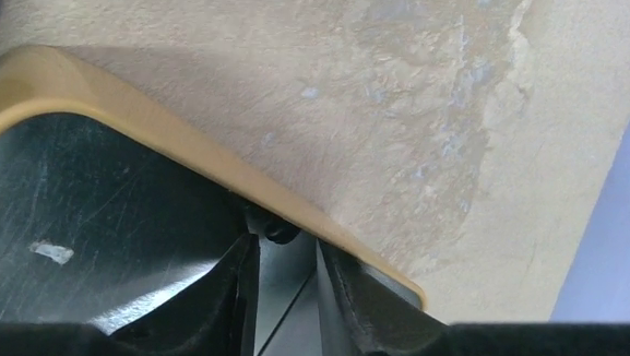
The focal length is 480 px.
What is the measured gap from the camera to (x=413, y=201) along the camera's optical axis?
18.9cm

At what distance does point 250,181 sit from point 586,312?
0.984 feet

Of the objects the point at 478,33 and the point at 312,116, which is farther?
the point at 478,33

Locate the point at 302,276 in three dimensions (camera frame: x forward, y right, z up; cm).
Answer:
(16.5, -0.4, -3.5)

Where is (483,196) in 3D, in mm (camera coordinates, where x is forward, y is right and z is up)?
(212, 74, -8)

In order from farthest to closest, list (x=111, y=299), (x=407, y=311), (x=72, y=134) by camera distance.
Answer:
(x=111, y=299) > (x=72, y=134) > (x=407, y=311)

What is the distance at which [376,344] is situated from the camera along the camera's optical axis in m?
0.063

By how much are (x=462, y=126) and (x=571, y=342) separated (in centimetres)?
16.2

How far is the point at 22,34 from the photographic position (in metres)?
0.102

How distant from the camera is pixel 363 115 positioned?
160mm

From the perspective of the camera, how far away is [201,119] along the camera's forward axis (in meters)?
0.131

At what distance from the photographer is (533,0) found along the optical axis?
0.600ft

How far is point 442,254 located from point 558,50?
0.321 ft

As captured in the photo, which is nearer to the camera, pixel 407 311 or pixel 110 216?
pixel 407 311

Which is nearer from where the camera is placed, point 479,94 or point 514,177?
point 479,94

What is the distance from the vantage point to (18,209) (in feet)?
0.359

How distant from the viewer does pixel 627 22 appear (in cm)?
22.0

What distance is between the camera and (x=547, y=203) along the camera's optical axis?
0.795 feet

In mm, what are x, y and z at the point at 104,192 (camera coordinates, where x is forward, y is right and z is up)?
(119, -54, -4)

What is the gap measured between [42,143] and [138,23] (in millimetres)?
36

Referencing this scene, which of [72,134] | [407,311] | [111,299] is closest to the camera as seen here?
[407,311]

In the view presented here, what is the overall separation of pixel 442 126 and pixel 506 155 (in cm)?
4.5

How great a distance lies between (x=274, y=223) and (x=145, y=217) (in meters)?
0.042
